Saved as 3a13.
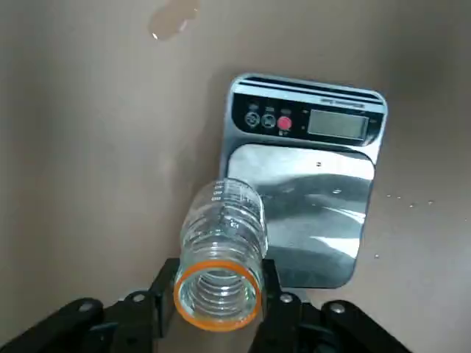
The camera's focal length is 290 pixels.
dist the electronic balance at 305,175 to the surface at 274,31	133 mm
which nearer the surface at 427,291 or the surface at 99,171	The surface at 99,171
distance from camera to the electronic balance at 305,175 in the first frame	265 mm
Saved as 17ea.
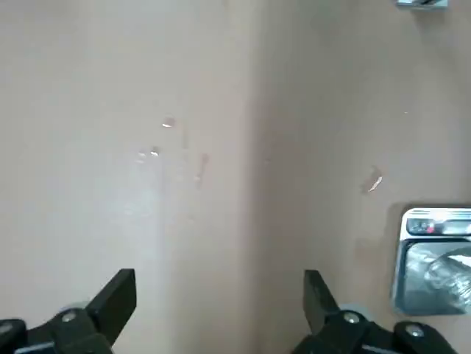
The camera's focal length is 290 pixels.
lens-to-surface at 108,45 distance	452 mm
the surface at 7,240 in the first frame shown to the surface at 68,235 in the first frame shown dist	60 mm
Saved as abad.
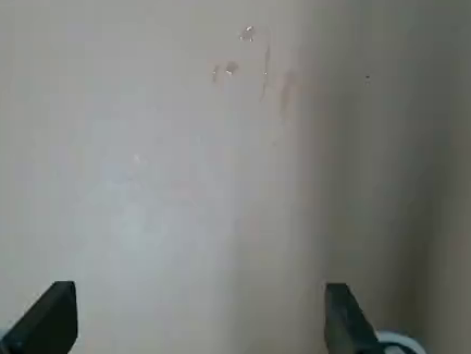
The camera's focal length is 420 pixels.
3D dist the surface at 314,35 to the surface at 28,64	407 mm
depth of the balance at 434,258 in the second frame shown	512 mm
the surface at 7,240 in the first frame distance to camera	283 mm
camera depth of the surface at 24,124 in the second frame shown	464 mm
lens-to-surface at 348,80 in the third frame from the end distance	270 mm
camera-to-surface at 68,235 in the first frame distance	286 mm
